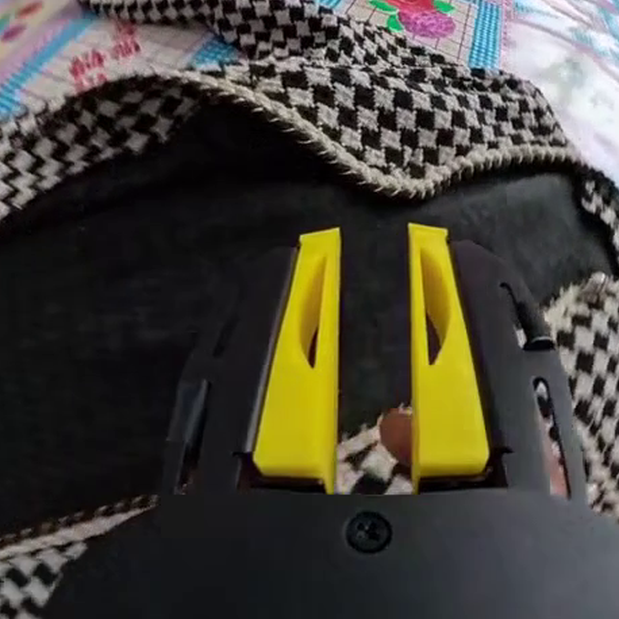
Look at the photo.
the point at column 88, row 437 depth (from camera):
0.204 metres
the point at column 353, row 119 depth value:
0.247 metres
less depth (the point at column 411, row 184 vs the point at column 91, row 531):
the point at column 91, row 531
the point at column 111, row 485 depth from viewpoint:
0.196 metres
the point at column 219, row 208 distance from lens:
0.250 metres
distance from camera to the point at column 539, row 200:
0.277 metres
